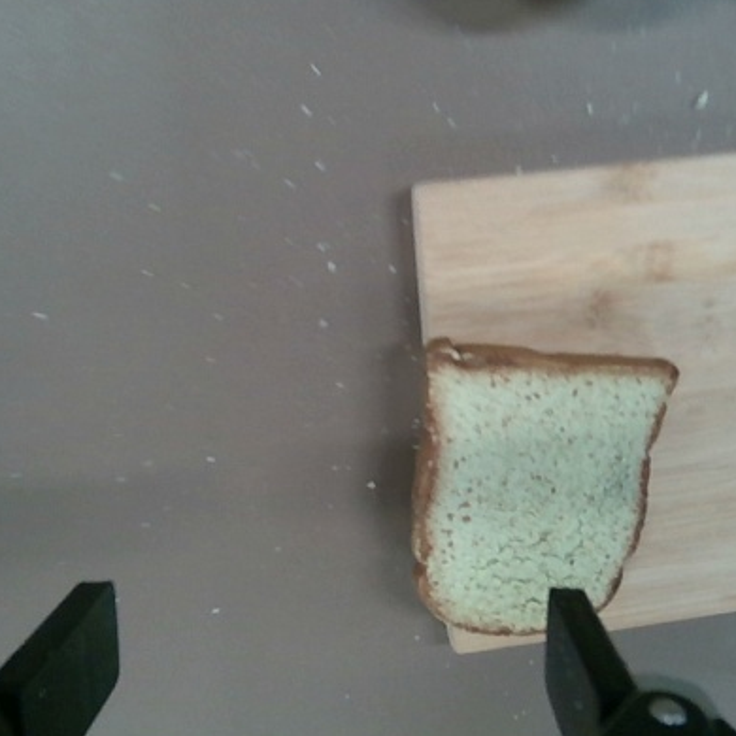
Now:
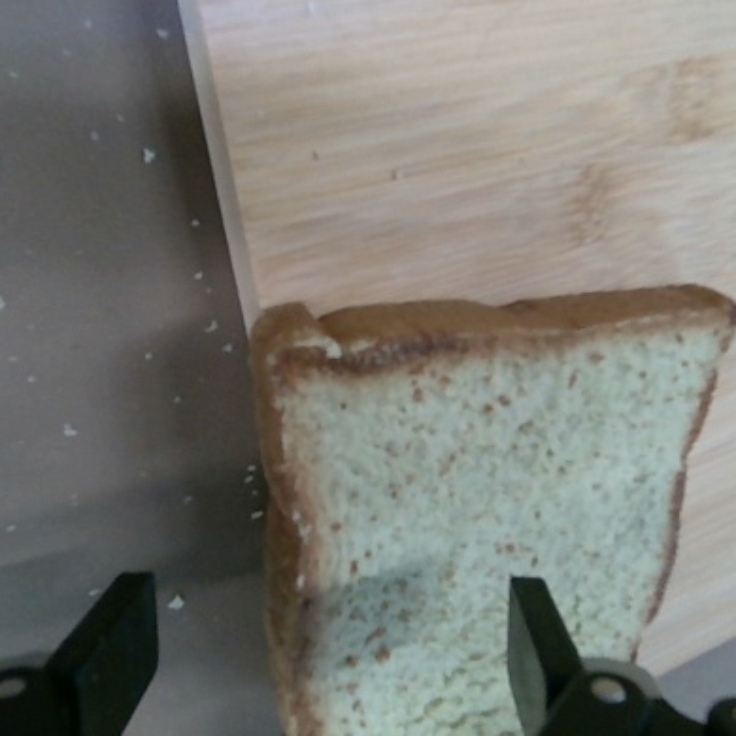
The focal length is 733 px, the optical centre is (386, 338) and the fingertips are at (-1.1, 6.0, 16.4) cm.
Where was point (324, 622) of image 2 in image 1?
[439, 489]
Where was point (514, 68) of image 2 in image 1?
[556, 243]
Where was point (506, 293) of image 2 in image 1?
[550, 348]
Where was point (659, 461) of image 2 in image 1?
[630, 449]
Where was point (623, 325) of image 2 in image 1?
[603, 368]
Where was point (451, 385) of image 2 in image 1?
[509, 382]
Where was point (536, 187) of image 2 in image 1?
[568, 298]
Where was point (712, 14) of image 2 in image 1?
[667, 222]
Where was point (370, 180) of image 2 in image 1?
[485, 287]
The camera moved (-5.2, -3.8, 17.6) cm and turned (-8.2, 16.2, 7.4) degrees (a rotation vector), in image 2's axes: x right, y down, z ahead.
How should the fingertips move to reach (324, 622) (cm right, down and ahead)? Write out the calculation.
Same point in image 1: (439, 489)
Lens distortion: small
Corrected for the turn = (439, 489) rotated by (8.2, -16.2, -7.4) degrees = (243, 389)
Parallax in y = 389 − 622 = -233 px
Pixels from centre = 389 − 338 = 51 px
Depth = (focal length × move down − pixels from centre × move ahead) ÷ parallax = (733 × (-3.8) − 51 × 17.6) ÷ (-233) = (-2785.4 − 897.6) ÷ (-233) = -3683 ÷ (-233) = 15.8 cm
Right of the camera = (x − centre x) × depth ÷ focal length = (324 − 386) × 15.8 ÷ 733 = -1.3 cm
Down from the camera = (y − centre y) × depth ÷ focal length = (622 − 338) × 15.8 ÷ 733 = 6.1 cm
Offset = (right, down, depth) − fingertips = (-1.3, 6.1, 15.8) − (-1.1, 6.0, 16.4) = (-0.2, 0.1, -0.6) cm
Between the fingers? yes
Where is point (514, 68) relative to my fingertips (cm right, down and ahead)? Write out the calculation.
Same point in image 1: (556, 243)
Lens distortion: small
Corrected for the turn = (556, 243) rotated by (8.2, -16.2, -7.4) degrees = (327, 129)
Parallax in x = 327 − 514 = -187 px
Pixels from centre = 327 − 386 = -59 px
Depth = (focal length × move right − pixels from centre × move ahead) ÷ parallax = (733 × (-5.2) − (-59) × 17.6) ÷ (-187) = (-3811.6 − (-1038.4)) ÷ (-187) = -2773.2 ÷ (-187) = 14.8 cm
Right of the camera = (x − centre x) × depth ÷ focal length = (514 − 386) × 14.8 ÷ 733 = 2.6 cm
Down from the camera = (y − centre y) × depth ÷ focal length = (68 − 338) × 14.8 ÷ 733 = -5.5 cm
Offset = (right, down, depth) − fingertips = (2.6, -5.5, 14.8) − (-1.1, 6.0, 16.4) = (3.7, -11.5, -1.6) cm
Between the fingers? no
